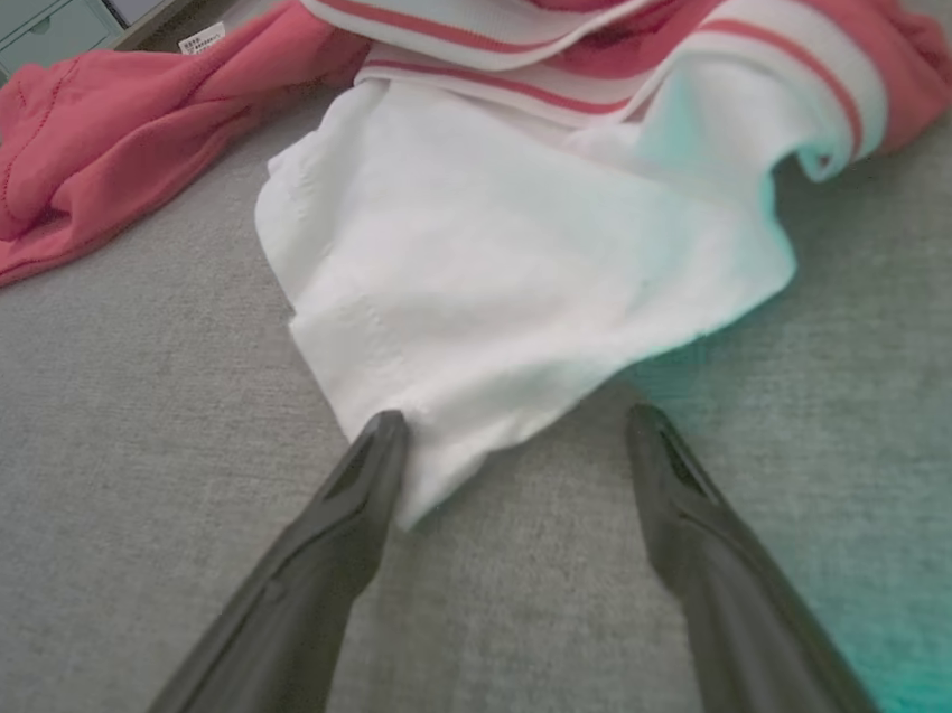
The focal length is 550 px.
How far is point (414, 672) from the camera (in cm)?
8.5
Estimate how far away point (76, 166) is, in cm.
19.9
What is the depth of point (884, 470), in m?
0.076
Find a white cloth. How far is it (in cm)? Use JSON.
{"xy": [505, 249], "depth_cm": 11.6}
